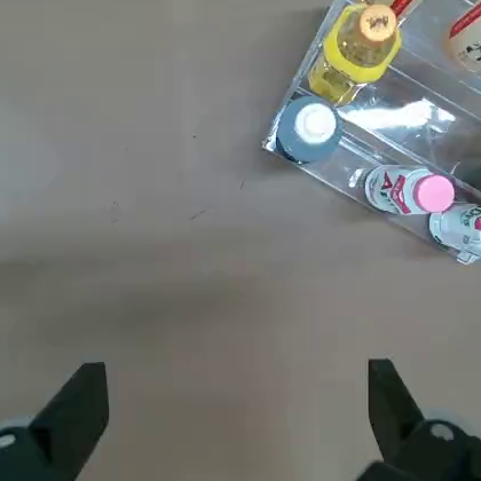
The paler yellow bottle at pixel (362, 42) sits 11.1 in from the gripper's fingertips.
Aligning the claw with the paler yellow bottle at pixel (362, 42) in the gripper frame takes 3.3 in right and 6.4 in up.
